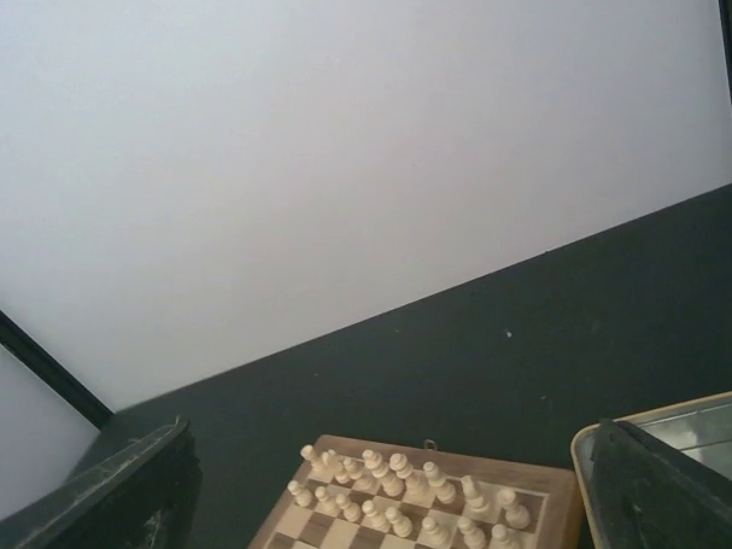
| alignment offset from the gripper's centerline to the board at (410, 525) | 0.018 m right; 0.278 m down |
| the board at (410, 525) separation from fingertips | 0.339 m |
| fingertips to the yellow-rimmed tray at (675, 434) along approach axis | 0.197 m |
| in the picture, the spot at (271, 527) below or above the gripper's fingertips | below |
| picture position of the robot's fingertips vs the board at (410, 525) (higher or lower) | higher |
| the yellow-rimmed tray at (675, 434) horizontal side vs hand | right |
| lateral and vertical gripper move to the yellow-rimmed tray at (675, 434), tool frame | 0.214 m right; 0.181 m down |
